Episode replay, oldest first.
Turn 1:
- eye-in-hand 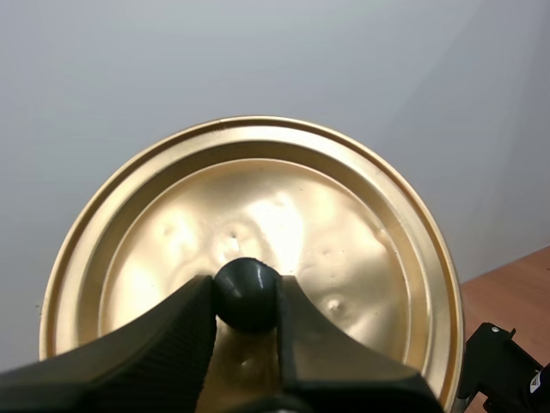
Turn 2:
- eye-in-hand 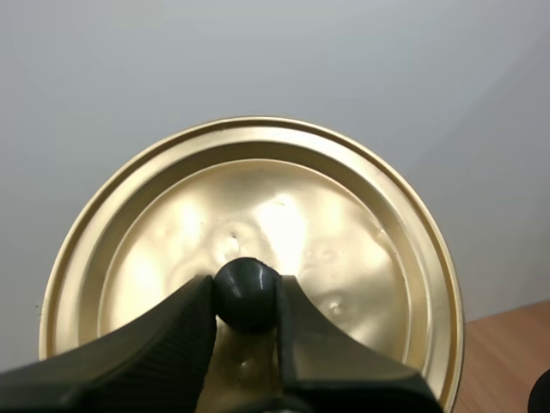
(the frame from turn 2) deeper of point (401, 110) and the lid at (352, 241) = point (401, 110)
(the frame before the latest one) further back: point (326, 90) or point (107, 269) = point (326, 90)
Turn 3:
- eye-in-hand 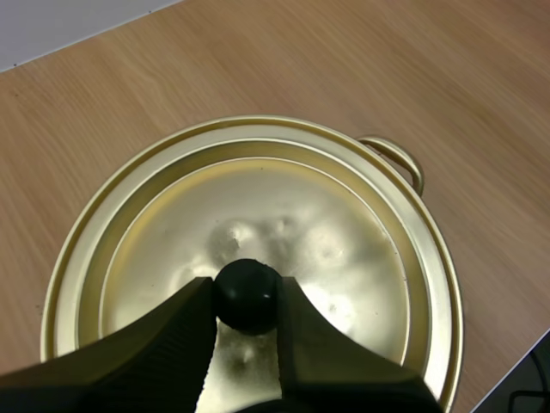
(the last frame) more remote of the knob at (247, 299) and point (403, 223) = point (403, 223)
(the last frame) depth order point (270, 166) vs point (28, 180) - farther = point (28, 180)
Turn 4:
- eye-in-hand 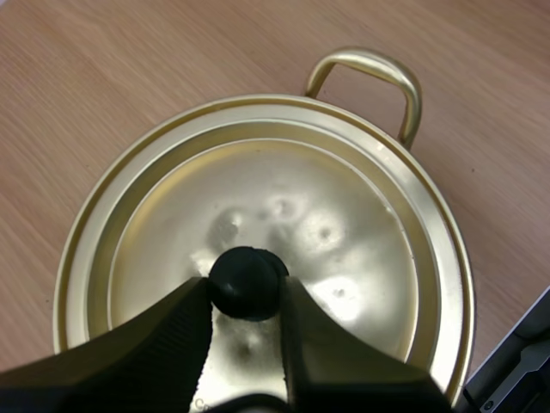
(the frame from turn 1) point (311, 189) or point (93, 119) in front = point (311, 189)
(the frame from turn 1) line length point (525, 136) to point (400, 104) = 0.285 meters
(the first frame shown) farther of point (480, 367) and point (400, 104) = point (400, 104)
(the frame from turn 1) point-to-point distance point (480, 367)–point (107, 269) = 0.343 meters
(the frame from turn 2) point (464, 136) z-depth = 0.484 meters
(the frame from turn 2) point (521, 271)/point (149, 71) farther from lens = point (521, 271)
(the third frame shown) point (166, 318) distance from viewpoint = 0.087 meters
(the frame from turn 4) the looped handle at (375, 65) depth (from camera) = 0.134 meters
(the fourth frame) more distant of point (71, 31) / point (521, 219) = point (71, 31)
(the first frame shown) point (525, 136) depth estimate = 0.594 meters
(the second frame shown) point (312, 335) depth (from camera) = 0.076 meters
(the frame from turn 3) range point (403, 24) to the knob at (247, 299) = 0.361 meters
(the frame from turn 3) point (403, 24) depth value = 0.358 meters
